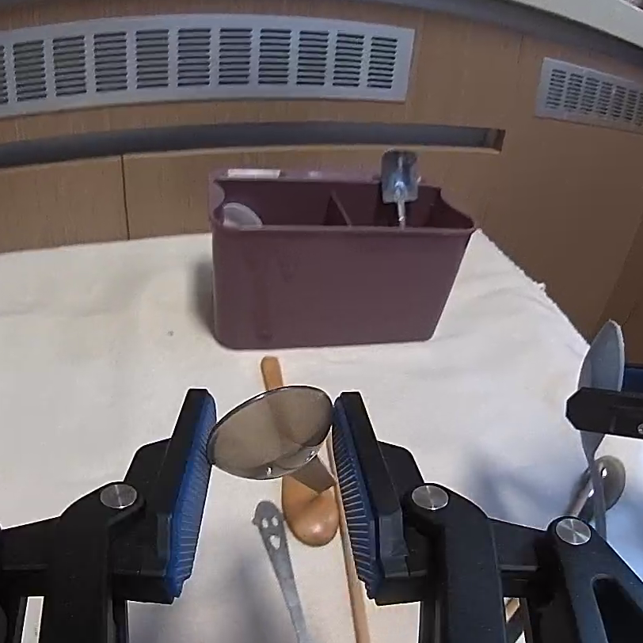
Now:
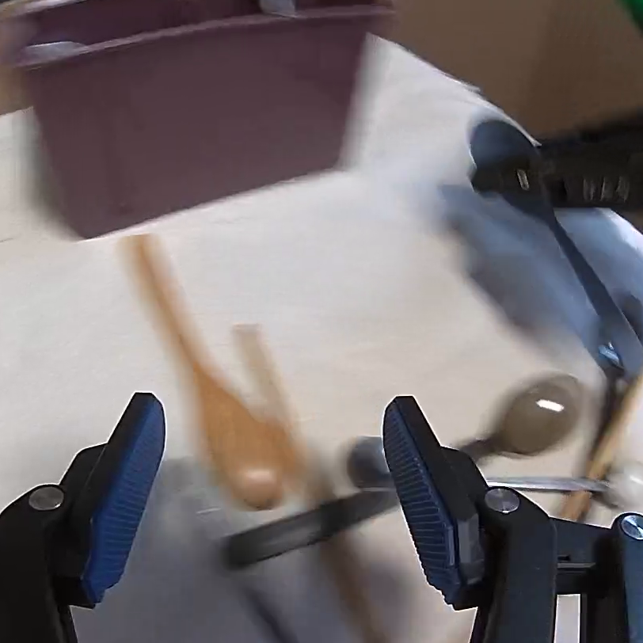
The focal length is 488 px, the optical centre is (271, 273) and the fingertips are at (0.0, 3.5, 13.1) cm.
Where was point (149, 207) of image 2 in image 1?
[283, 339]
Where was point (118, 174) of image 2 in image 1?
[264, 310]
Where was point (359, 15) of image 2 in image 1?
[461, 234]
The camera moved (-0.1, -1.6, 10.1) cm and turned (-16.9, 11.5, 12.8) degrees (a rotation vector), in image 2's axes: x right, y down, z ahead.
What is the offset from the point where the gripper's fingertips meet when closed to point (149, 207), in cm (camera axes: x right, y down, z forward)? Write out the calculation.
Match in image 1: (283, 339)
Lens distortion: too large to triangulate
Depth ~ 24.6 cm
Right of the camera ~ -6.3 cm
Down from the camera ~ -3.5 cm
From the fingertips = (right, down, depth) - fingertips = (-6.3, -3.5, 24.6) - (0.0, 3.5, 13.1) = (-6.3, -7.0, 11.5) cm
Is that point where the fingertips would close? no
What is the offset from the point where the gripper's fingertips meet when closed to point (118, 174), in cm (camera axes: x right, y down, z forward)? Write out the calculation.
Match in image 1: (264, 310)
Lens distortion: too large to triangulate
Depth ~ 22.2 cm
Right of the camera ~ -7.3 cm
Down from the camera ~ -4.8 cm
From the fingertips = (right, down, depth) - fingertips = (-7.3, -4.8, 22.2) - (0.0, 3.5, 13.1) = (-7.3, -8.3, 9.1) cm
Is that point where the fingertips would close? no
